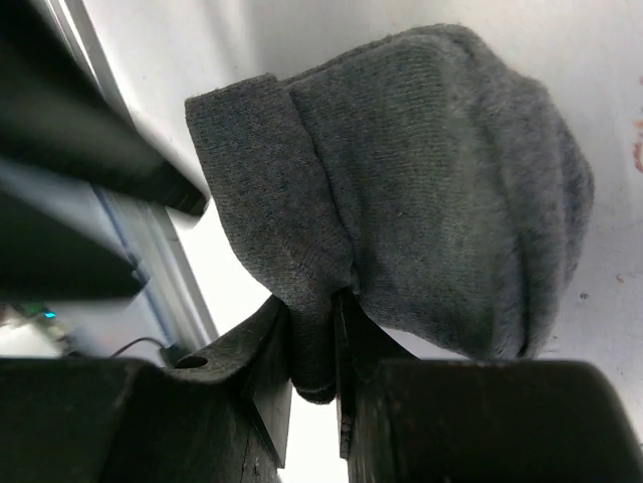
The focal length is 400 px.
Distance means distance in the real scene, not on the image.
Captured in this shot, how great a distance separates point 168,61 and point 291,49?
73 millimetres

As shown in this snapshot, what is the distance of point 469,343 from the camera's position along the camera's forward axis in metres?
0.12

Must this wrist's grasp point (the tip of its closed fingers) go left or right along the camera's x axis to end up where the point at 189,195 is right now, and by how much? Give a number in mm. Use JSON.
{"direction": "left", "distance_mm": 26}

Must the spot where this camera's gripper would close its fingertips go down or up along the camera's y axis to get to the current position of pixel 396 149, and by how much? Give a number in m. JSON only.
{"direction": "up", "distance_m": 0.044}

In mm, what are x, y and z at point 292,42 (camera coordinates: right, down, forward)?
(-11, -61, 121)

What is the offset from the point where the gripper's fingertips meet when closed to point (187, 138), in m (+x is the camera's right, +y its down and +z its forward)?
(-0.060, -0.065, 0.032)

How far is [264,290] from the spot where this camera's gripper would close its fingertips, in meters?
0.05

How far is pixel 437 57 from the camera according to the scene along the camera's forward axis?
0.09 meters

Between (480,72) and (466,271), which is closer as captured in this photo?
(480,72)

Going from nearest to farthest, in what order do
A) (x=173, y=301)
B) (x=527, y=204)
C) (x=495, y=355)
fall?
(x=527, y=204) < (x=495, y=355) < (x=173, y=301)

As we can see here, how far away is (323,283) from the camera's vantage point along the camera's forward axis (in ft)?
0.41

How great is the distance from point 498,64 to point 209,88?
111 millimetres

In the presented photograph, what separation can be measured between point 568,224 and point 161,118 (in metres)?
0.18

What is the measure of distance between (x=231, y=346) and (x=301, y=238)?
0.155 feet

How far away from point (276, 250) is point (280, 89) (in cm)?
5.1

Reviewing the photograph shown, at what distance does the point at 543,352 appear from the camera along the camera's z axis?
0.11 m

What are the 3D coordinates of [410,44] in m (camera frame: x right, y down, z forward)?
(0.020, -0.047, 0.095)

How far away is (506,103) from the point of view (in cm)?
8.7

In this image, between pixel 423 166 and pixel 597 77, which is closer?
pixel 597 77

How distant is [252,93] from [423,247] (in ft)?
0.23

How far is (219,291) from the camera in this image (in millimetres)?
229

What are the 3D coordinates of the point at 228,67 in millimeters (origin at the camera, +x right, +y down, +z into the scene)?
(-37, -63, 144)

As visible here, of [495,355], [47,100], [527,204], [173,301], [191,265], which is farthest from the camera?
[173,301]

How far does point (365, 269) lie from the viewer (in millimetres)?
135

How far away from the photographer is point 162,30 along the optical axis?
0.16 metres

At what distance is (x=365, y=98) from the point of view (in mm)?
110

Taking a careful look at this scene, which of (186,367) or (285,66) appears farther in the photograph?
(285,66)
